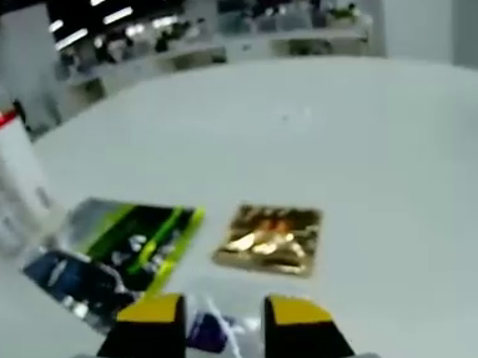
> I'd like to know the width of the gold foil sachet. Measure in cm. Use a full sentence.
A gripper closing on the gold foil sachet needs an opening of about 6.3 cm.
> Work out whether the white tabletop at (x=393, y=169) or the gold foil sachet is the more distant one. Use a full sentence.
Between the white tabletop and the gold foil sachet, the more distant from the lens is the white tabletop.
